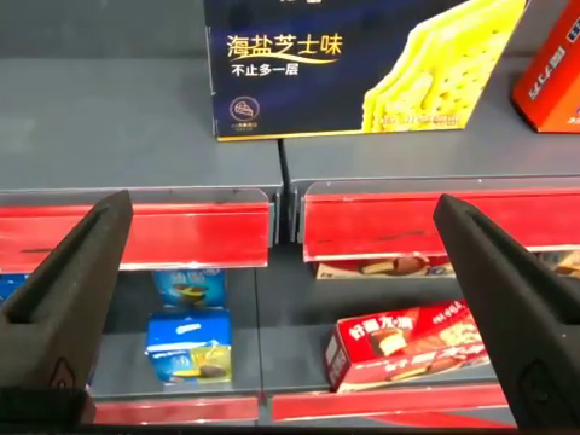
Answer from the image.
> How much distance separates the camera from pixel 40,207, in centimetres? Roughly is fine.
Somewhere near 21 cm.
> distance from camera to pixel 155,138, in centimetres? Roughly is fine.
Approximately 24 cm.
> Distance of the red shelf edge strips at 175,236 relative to pixel 52,98, in centimetres? Roughly is fine.
Approximately 14 cm.
> Of pixel 500,344 and pixel 390,140, which has the smaller depth?
Pixel 500,344 is in front.
> What margin of depth does pixel 305,370 have over pixel 52,98, in centimetres? Roughly is fine.
by 30 cm
> What's the distance to the red shelf edge strips at 175,236 from the camera position, in centimetres? Roughly is fine.
22 cm from the camera.
> Say the depth of the dark biscuit box at 357,61. [centimetres] Roughly is fine.
21 cm, roughly.
> How far from the camera would you say pixel 311,378 is, in centimetres? Roughly is fine.
The depth is 55 cm.
